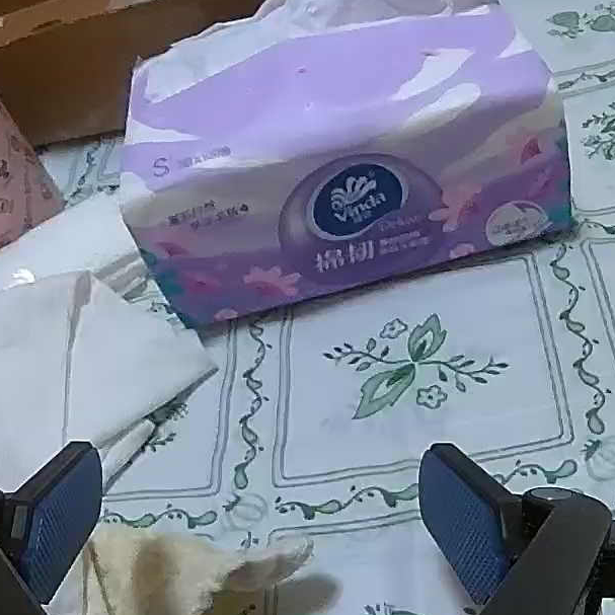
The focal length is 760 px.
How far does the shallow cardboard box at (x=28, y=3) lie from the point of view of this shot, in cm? ~55.5 cm
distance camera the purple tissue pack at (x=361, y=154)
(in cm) ~21.2 cm
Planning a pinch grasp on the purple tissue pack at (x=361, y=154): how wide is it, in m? ~0.081 m
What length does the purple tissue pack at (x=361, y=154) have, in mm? ~132 mm
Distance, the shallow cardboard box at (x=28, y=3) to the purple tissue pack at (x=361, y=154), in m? ~0.443 m
